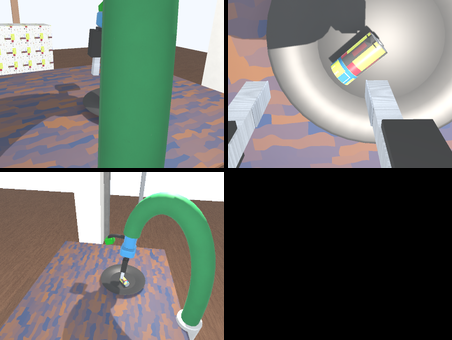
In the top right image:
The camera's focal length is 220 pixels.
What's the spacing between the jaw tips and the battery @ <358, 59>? 7.1 centimeters
